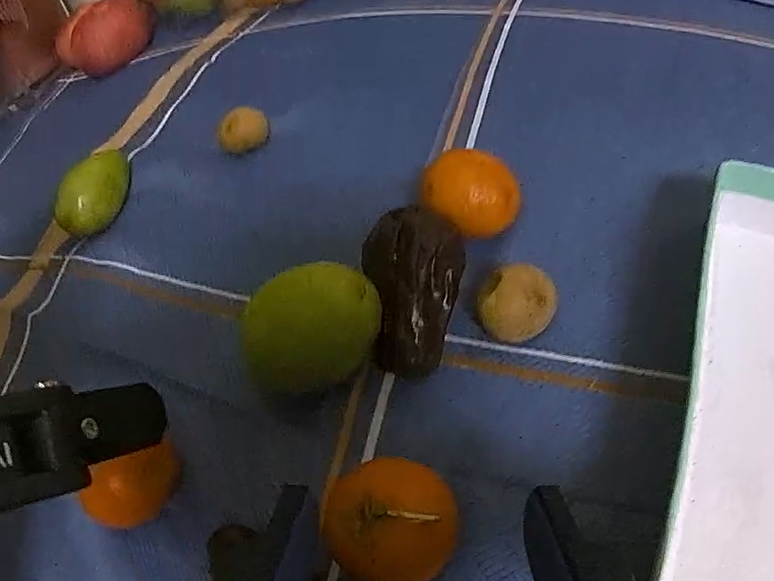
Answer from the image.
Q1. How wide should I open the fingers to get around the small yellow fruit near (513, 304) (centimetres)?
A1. roughly 2.8 cm

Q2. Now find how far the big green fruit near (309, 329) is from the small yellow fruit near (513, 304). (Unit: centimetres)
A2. roughly 6.3 cm

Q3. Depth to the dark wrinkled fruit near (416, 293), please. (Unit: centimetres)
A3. roughly 16.4 cm

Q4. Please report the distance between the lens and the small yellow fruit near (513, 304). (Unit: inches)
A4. roughly 6.6 in

